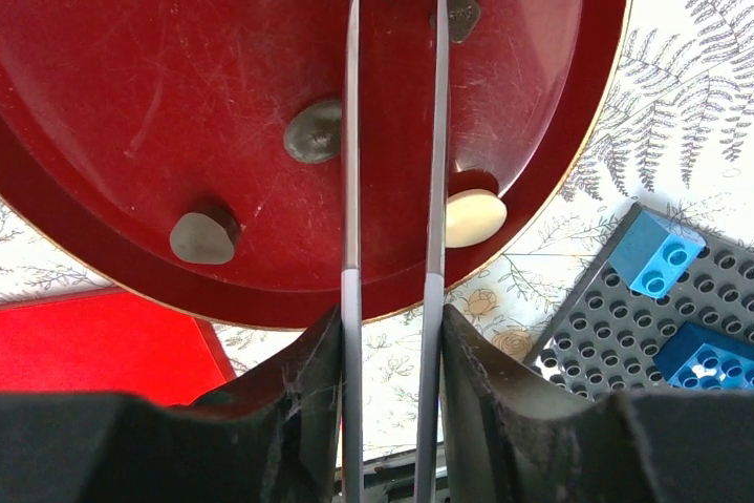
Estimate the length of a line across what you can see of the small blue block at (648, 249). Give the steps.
True span: about 3.2 cm
Endpoints: (626, 233), (681, 273)
Span in pixels = sqrt((681 - 626)^2 + (273 - 233)^2) = 68 px
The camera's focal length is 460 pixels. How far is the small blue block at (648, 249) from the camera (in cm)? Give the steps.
Depth = focal length * true span / span in pixels = 460 * 3.2 / 68 = 21.6 cm
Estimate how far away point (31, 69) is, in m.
0.212
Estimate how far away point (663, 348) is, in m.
0.267
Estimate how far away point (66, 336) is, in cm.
29.8
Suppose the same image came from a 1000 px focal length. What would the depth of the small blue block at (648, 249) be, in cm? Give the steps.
Depth = focal length * true span / span in pixels = 1000 * 3.2 / 68 = 47.1 cm
